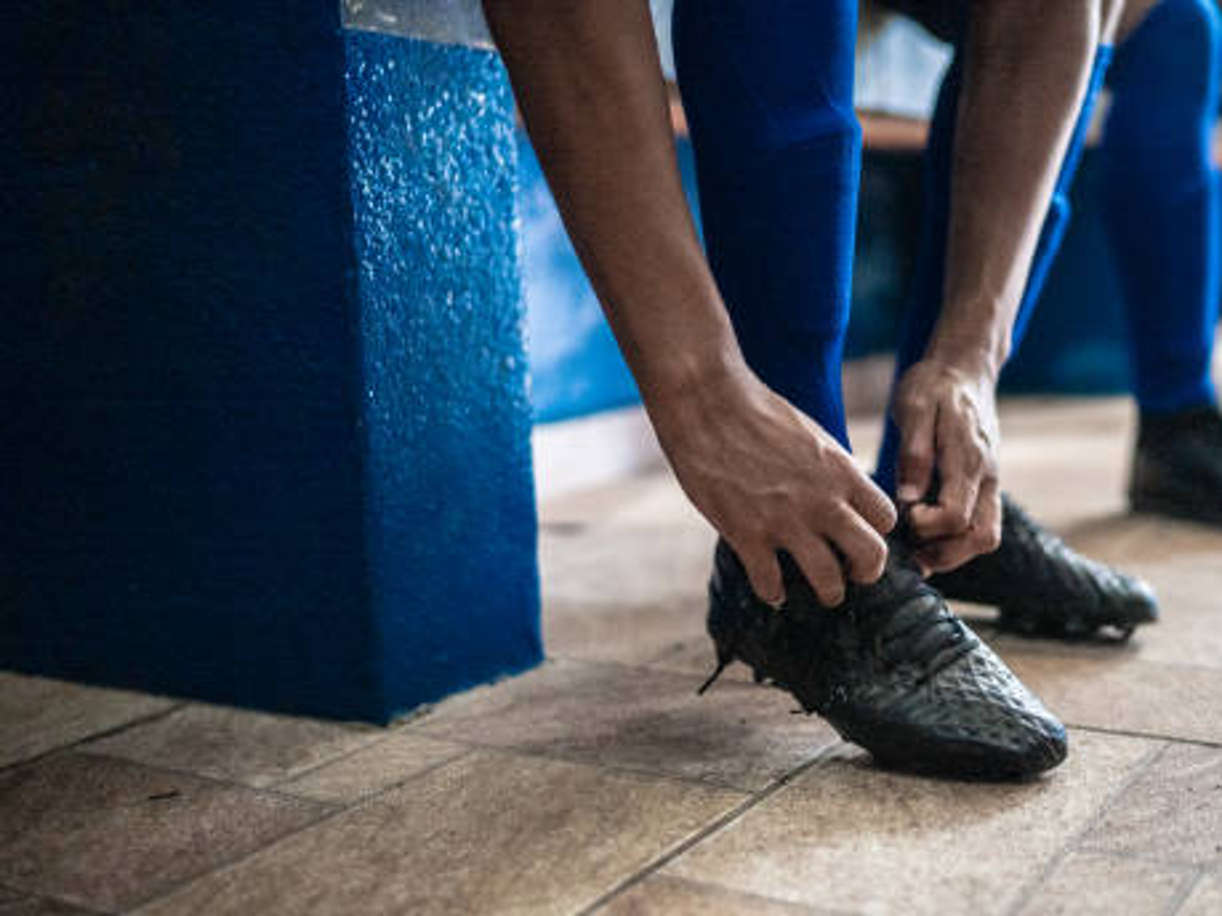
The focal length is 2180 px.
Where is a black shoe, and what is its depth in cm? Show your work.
Pixel: (887, 672)
Edges: (712, 589), (1063, 754)
Size in the image = sqrt((1063 - 712)^2 + (754 - 589)^2) = 388 px
Real size ≈ 27.0 cm
Depth = focal length * real size / size in the image = 2180 * 27.0 / 388 = 151.7 cm
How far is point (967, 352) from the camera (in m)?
1.565
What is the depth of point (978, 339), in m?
1.575
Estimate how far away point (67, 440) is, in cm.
172.1
